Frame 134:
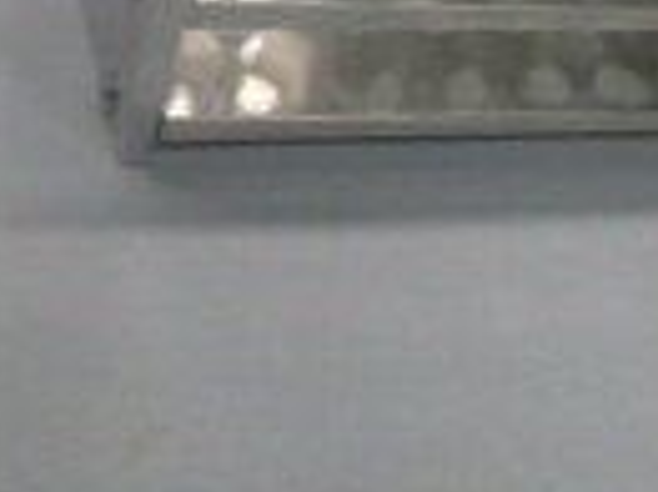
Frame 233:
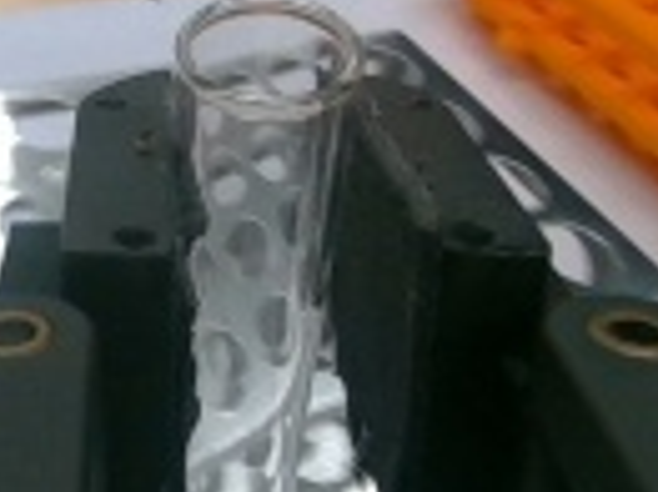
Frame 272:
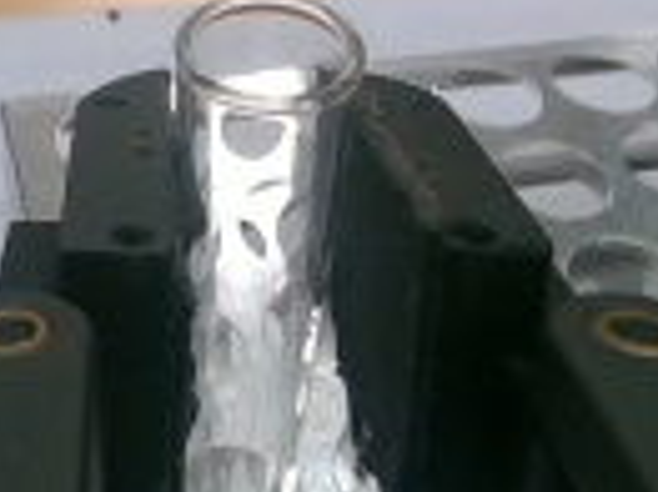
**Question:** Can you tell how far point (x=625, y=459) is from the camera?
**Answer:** 67 millimetres

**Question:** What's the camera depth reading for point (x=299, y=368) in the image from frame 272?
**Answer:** 105 millimetres

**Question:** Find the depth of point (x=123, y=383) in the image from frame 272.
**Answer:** 84 millimetres

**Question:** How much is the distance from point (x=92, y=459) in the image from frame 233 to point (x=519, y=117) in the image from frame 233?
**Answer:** 372 millimetres

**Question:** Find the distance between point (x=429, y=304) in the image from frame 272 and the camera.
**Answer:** 83 millimetres

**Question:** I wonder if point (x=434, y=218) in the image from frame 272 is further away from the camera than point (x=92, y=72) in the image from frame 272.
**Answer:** no

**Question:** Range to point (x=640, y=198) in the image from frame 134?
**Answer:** 254 millimetres

